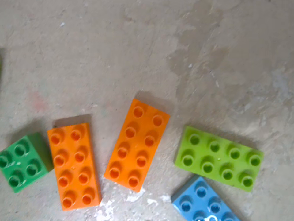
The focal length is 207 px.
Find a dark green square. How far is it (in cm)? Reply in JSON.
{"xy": [22, 164], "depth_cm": 15.8}
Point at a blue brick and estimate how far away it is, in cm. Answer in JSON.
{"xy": [213, 219], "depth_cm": 16.8}
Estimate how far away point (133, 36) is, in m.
0.166
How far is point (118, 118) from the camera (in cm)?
17.2
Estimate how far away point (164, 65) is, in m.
0.167
